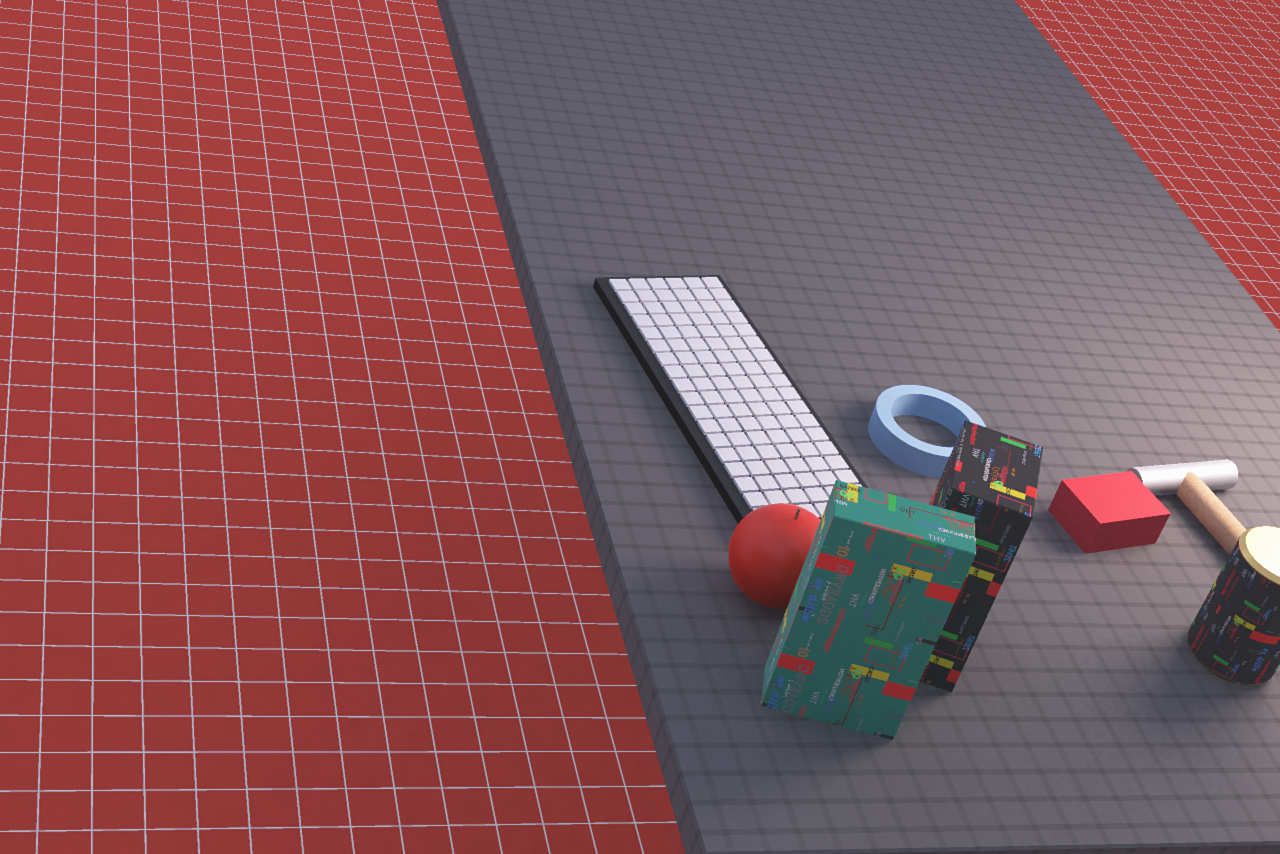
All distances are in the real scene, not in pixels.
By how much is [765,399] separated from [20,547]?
123.9cm

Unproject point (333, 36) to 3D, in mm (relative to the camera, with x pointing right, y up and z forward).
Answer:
(-613, 781, 3813)

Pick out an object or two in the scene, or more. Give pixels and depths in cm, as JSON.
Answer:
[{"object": "keyboard", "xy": [727, 392], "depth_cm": 164.6}, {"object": "hammer", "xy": [1198, 493], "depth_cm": 168.3}]

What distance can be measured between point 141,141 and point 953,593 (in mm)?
2389

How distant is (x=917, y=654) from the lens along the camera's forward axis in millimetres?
1322

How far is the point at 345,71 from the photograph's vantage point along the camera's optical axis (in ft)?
12.166

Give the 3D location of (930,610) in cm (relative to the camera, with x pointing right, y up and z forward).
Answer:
(19.8, -12.5, 129.9)

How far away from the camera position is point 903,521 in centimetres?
127.6

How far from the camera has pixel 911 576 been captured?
50.55 inches

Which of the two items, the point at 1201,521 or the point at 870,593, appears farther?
the point at 1201,521

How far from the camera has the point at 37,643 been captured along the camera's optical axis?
2.346m

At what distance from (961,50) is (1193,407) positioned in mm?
739

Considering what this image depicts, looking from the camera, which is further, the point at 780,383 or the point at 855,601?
the point at 780,383

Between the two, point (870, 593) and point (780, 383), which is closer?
point (870, 593)

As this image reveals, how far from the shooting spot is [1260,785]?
4.684 feet

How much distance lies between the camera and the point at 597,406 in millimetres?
1614

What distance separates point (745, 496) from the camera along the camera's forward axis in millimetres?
1534

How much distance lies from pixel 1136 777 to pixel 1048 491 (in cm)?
33.6
